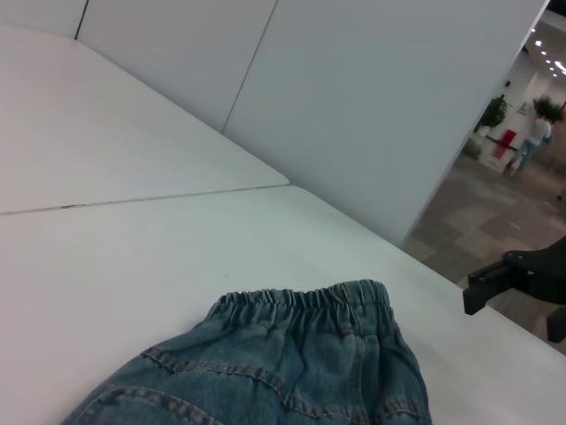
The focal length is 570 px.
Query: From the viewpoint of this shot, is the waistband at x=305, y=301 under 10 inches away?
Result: nope
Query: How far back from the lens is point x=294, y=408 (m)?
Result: ~0.367 meters
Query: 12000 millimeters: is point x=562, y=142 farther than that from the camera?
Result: nope
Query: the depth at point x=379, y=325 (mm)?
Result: ~446 millimeters
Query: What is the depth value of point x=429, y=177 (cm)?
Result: ~86.8 centimeters
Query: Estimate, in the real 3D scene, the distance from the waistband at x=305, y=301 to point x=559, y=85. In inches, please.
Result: ~219.7 inches
